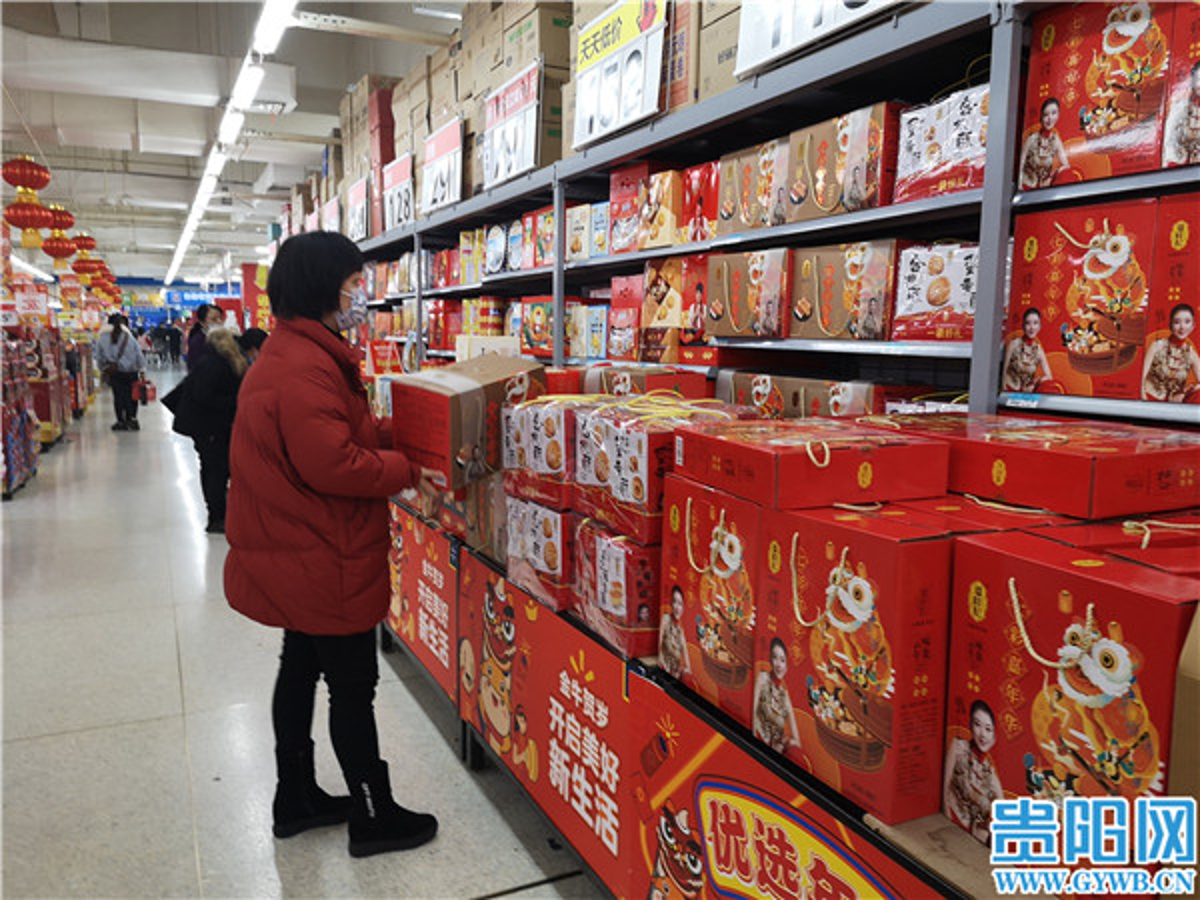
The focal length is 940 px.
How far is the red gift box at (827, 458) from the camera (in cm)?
175.4
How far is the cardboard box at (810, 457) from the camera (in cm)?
175.4
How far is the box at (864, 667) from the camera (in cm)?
147.1
